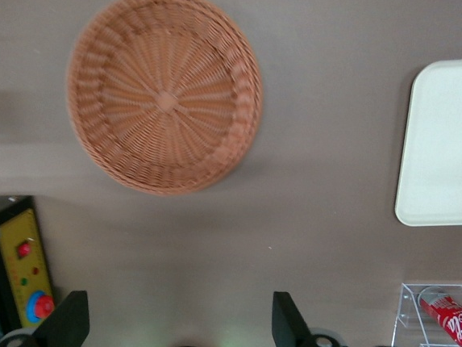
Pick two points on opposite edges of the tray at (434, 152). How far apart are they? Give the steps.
Real size ≈ 26.5 cm
Edge pixels: (428, 65), (428, 226)
Apparent size = 226 − 65 = 161 px
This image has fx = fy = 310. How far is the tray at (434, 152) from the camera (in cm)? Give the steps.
Depth = focal length × real size ÷ apparent size = 310 × 26.5 ÷ 161 = 51.0 cm
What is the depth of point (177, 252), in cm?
60.5
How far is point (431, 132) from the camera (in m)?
0.50
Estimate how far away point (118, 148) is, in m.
0.53
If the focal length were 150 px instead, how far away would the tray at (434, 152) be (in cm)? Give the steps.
Depth = focal length × real size ÷ apparent size = 150 × 26.5 ÷ 161 = 24.7 cm
